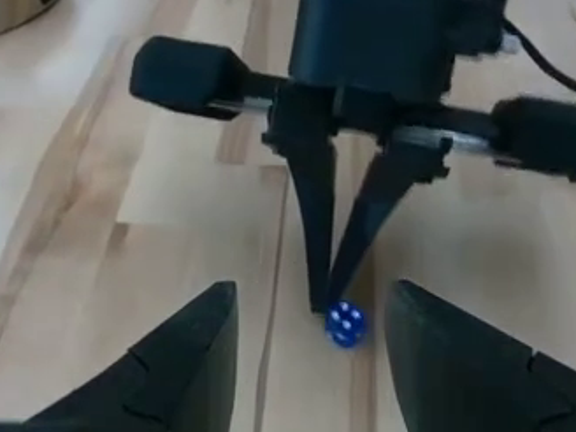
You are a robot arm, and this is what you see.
what's the gap in depth from the spot at pixel (448,28) to the spot at pixel (566,222)
Use a full sentence.
The spot at pixel (566,222) is more remote from the camera than the spot at pixel (448,28) by 111 mm.
Estimate how far from the lens the spot at pixel (39,57) is. Use a full sentence.
Seen from the camera, the spot at pixel (39,57) lies at a depth of 397 mm.
What's the distance to the spot at pixel (422,86) from the camera position? Use a full sentence.
The spot at pixel (422,86) lies at roughly 171 mm from the camera.
Depth reading at the spot at pixel (253,260)? Use a full sentence.
The spot at pixel (253,260) has a depth from the camera of 271 mm.
Estimate depth: the spot at pixel (281,309). Use a full sentence.
The range from the camera to the spot at pixel (281,309) is 252 mm.
What depth would a depth sensor at the camera report for the spot at pixel (185,313)? Use a full sentence.
The range from the camera to the spot at pixel (185,313) is 89 mm.
